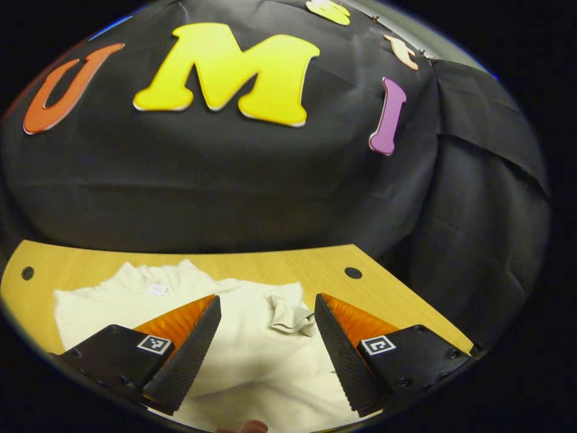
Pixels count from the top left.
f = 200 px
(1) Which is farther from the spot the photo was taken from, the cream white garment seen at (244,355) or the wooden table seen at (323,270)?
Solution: the wooden table
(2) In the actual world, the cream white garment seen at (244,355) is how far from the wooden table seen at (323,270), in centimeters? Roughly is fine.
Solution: 31 cm
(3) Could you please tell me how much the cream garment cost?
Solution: I can't tell its price from the photo.
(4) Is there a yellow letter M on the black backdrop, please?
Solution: Yes, there is.
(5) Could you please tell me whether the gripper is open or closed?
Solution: The gripper is open.
